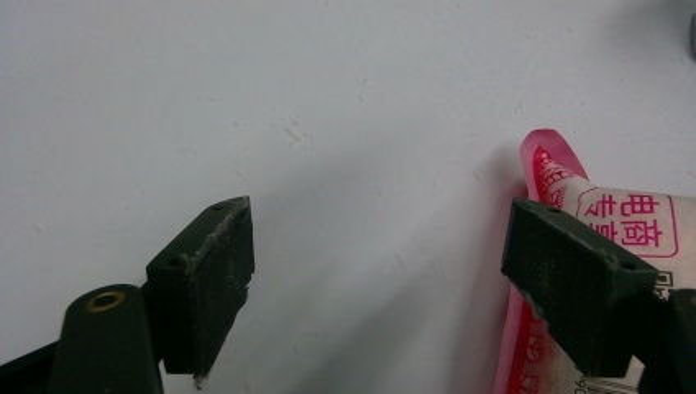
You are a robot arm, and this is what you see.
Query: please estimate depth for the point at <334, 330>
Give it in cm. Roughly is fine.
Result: ~13 centimeters.
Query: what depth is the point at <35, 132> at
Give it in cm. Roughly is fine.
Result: ~16 centimeters.
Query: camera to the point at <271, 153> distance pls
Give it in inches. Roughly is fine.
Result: ~6 inches.
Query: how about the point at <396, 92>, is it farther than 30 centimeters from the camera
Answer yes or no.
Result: No.
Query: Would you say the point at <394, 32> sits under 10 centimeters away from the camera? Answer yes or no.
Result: No.
